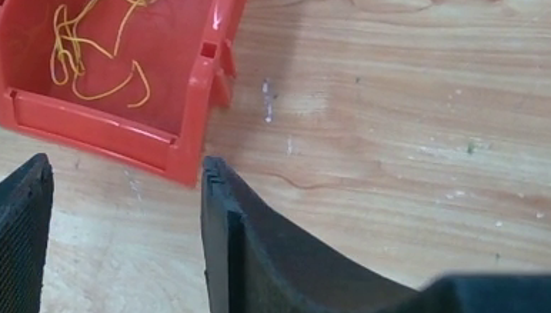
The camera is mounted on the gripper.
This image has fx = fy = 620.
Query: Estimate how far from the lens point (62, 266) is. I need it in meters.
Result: ~0.335 m
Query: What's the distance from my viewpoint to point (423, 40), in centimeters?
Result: ~35.6 cm
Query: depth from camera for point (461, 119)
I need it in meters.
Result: ~0.346 m
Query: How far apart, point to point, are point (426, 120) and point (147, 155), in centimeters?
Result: ~14.9 cm
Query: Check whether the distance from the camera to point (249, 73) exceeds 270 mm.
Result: Yes
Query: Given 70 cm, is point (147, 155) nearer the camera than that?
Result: Yes
